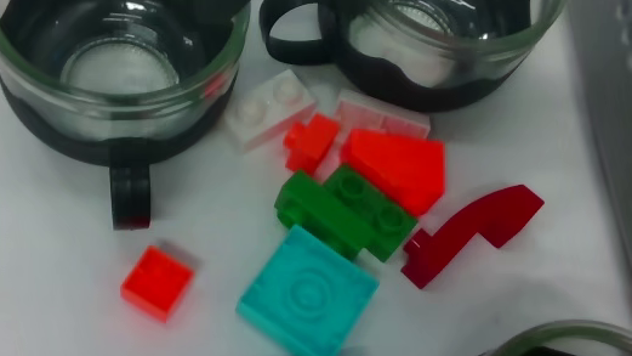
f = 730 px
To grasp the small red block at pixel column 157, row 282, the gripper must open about 0.016 metres.
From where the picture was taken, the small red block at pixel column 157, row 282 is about 0.210 metres away.
